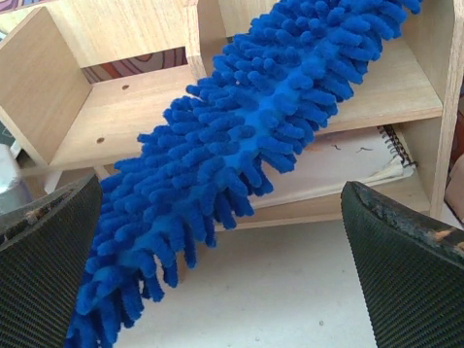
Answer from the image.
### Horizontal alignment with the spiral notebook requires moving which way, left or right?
right

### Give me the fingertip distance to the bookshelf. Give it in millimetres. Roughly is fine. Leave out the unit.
332

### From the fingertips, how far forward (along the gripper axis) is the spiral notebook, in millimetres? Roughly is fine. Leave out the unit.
178

